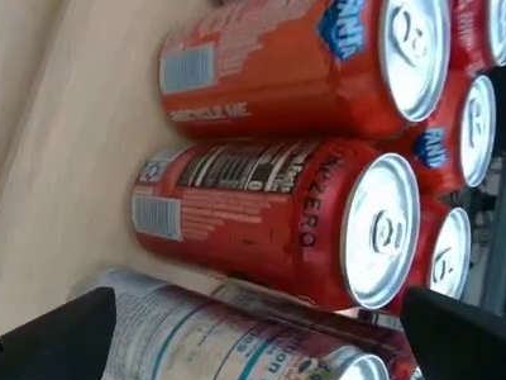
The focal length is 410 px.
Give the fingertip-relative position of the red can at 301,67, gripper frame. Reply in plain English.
The end effector reaches the red can at 301,67 with its fingertips after moving 0.016 meters right, 0.059 meters up and 0.057 meters forward.
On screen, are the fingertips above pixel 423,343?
Yes.
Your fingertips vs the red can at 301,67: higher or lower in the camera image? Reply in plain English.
The fingertips are lower in the camera image.
